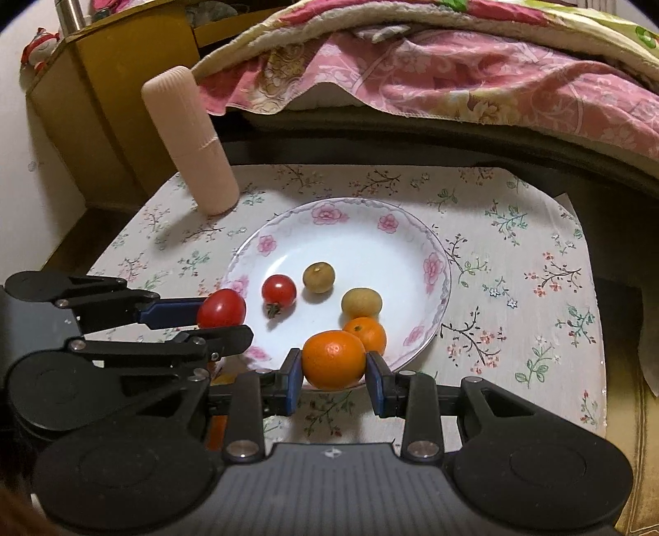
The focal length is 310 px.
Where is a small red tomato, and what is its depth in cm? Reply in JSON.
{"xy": [279, 290], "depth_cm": 23.2}
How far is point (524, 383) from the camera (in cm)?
17.7
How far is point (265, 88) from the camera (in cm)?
29.9
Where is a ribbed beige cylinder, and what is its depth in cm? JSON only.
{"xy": [189, 140], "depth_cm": 26.8}
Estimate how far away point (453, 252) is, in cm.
25.9
